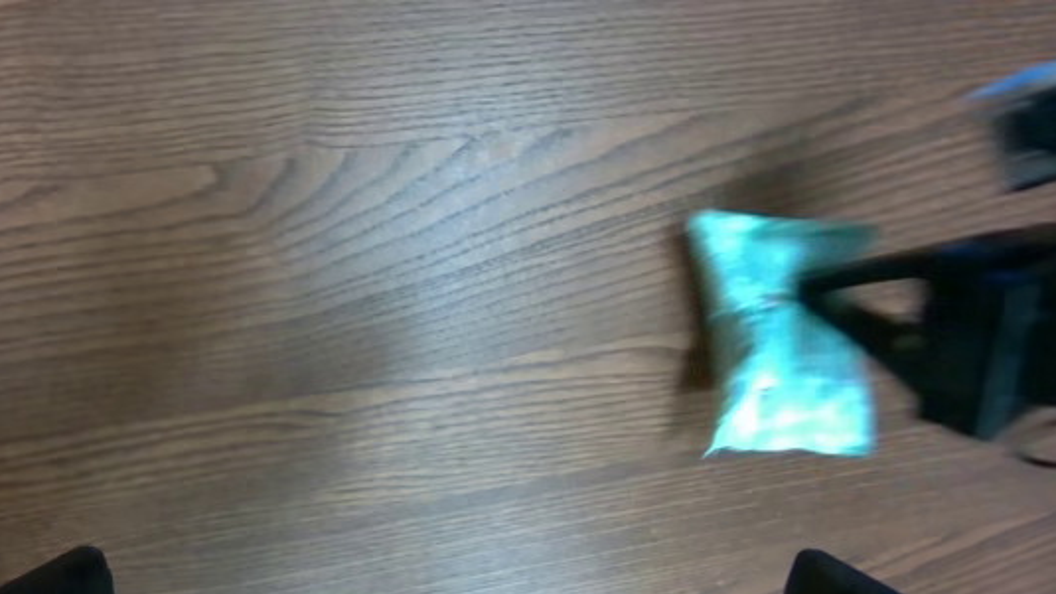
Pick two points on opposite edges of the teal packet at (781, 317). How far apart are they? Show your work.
True span ≈ 12.6 cm
Edge pixels: (781, 220), (781, 450)
Apparent span = 450 - 220 = 230 px
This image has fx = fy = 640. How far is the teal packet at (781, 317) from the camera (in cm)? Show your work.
Distance = focal length * true span / apparent span = 640 * 12.6 / 230 = 35.1 cm
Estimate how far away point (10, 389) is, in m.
0.32
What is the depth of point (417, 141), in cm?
33.2
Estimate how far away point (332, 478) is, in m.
0.35
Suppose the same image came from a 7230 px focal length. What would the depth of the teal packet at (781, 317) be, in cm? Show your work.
Distance = focal length * true span / apparent span = 7230 * 12.6 / 230 = 396.1 cm
